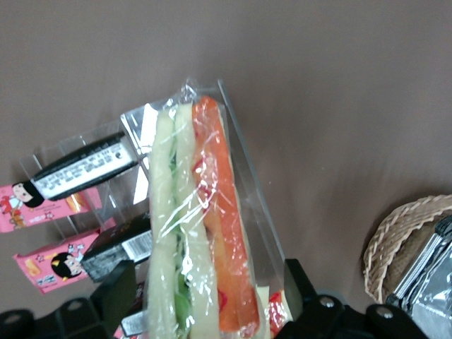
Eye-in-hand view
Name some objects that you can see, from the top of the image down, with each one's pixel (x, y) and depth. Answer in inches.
1. clear plastic tray: [124, 196], 13.4 in
2. pink snack packet: [22, 205], 11.2 in
3. woven wicker basket: [399, 239], 13.1 in
4. pink snack packet: [49, 268], 12.0 in
5. wrapped sandwich: [202, 284], 4.9 in

